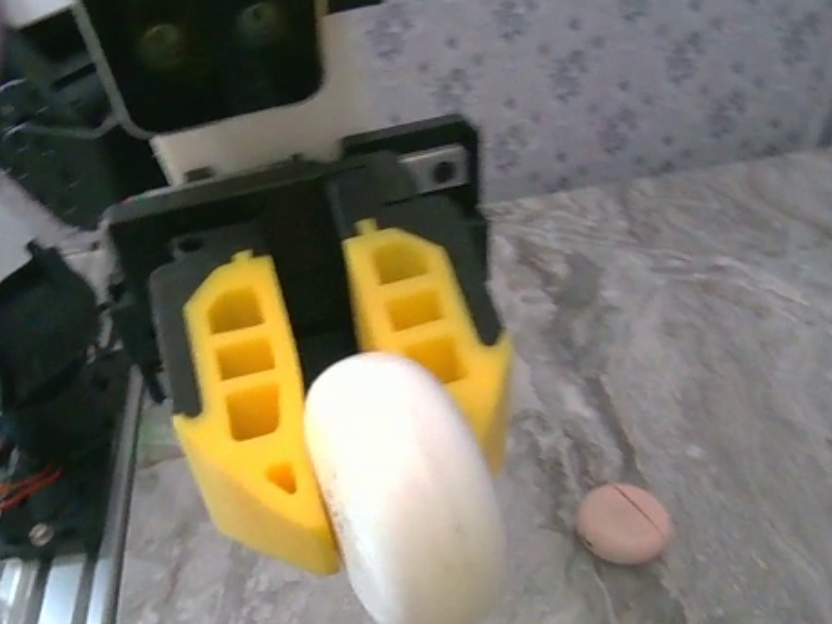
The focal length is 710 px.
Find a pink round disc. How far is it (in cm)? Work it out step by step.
Position in the image: (624, 525)
Edges: (591, 491), (655, 555)
Apparent size = sqrt((655 - 591)^2 + (555 - 491)^2) = 91 px
Physical size ≈ 4.8 cm
Distance from the camera = focal length * physical size / apparent size = 710 * 4.8 / 91 = 37.5 cm
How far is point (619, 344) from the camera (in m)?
0.53
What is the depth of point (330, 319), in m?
0.19
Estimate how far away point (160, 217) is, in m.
0.16
